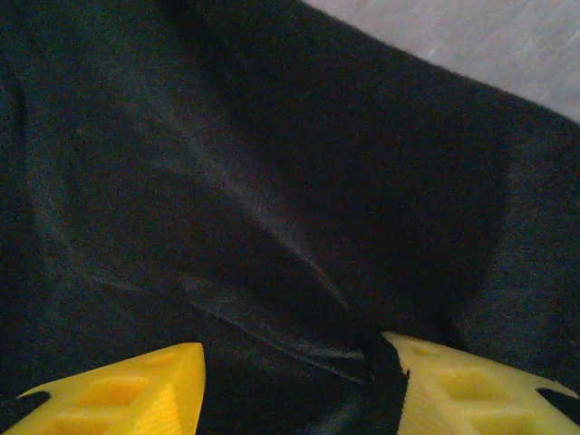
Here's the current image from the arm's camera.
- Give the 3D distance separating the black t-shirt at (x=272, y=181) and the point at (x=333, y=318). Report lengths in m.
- 0.041 m
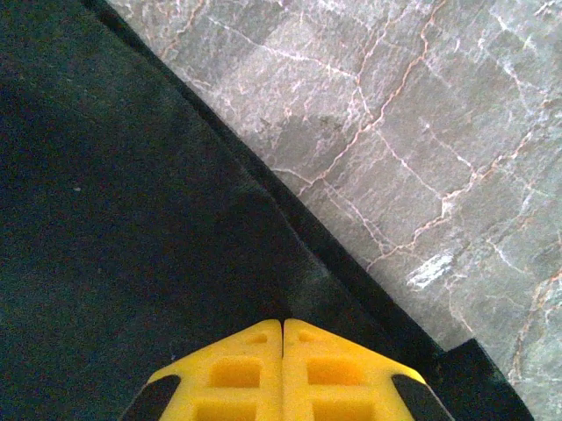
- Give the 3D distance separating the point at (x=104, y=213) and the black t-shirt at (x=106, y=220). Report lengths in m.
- 0.002 m
